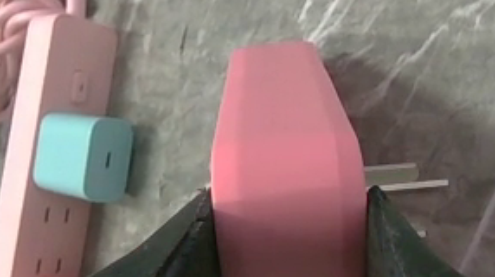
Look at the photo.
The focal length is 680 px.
Grasp planning: width of the teal charger? Answer in a sentence. The estimated width of the teal charger is 4.8 cm.
how far is it the pink power strip at <38, 234> to the teal charger at <82, 161>
Answer in a sentence. The vector from the pink power strip at <38, 234> to the teal charger at <82, 161> has a length of 5.9 cm.
Which sits in front relative to the camera, the pink triangular socket block at <286, 156> or the metal prong at <393, 173>? Answer in a sentence. For the pink triangular socket block at <286, 156> versus the metal prong at <393, 173>, closer to the camera is the pink triangular socket block.
Depth reading at the teal charger? Answer in a sentence. The teal charger lies at roughly 33.5 cm from the camera.
